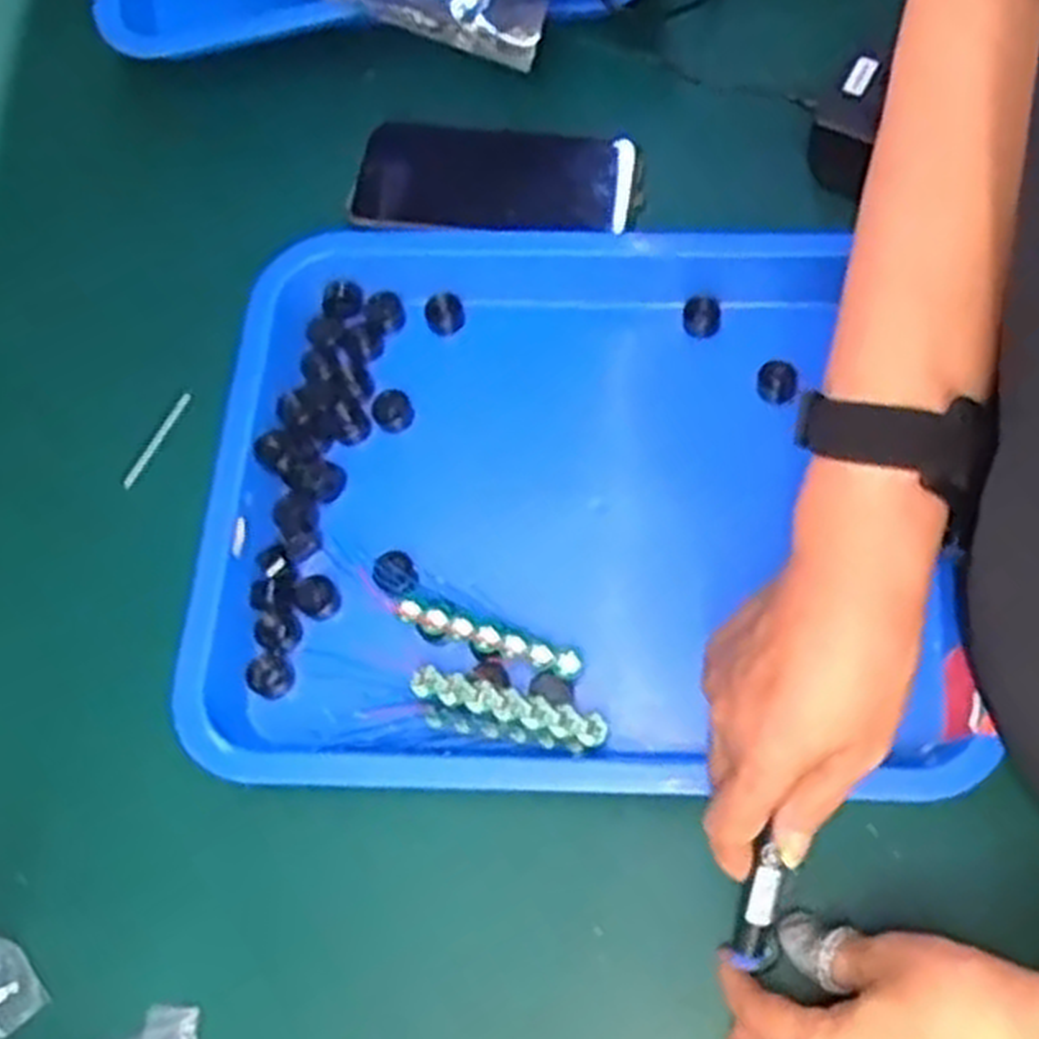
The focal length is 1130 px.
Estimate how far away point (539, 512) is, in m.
0.547
